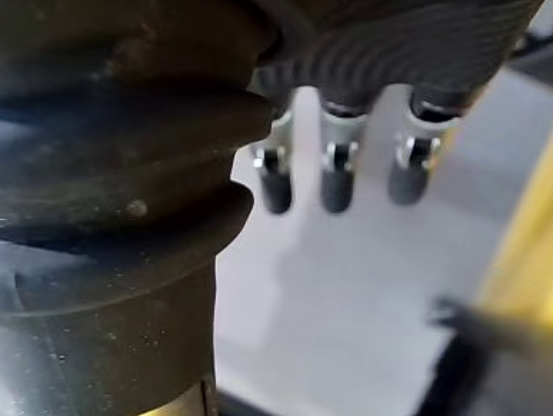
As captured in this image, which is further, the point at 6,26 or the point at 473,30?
the point at 473,30

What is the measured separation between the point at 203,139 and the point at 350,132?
0.350 ft

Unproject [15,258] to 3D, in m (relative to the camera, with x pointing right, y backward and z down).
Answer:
(-0.033, -0.054, 0.006)

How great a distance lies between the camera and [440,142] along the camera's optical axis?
0.146 meters

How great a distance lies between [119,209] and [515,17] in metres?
0.077

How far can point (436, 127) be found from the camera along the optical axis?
0.137 meters

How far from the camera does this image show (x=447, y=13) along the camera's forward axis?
3.12 inches

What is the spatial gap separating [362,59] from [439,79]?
0.022m

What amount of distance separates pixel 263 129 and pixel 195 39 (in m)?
0.018

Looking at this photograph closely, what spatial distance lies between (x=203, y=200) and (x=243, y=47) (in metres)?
0.022

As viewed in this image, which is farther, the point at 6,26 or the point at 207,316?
the point at 207,316

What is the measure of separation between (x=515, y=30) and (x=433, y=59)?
1.5cm

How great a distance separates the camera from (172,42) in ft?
0.173

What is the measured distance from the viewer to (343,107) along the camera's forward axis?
138mm

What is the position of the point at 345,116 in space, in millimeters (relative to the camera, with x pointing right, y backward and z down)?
(22, -145, -29)

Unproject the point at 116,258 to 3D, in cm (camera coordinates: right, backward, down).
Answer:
(-2.0, -5.5, 0.6)

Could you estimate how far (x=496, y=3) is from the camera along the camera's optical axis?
0.254 feet

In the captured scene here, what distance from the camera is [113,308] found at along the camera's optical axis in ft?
0.197

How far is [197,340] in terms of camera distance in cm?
7.2

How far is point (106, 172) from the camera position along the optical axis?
0.160 ft
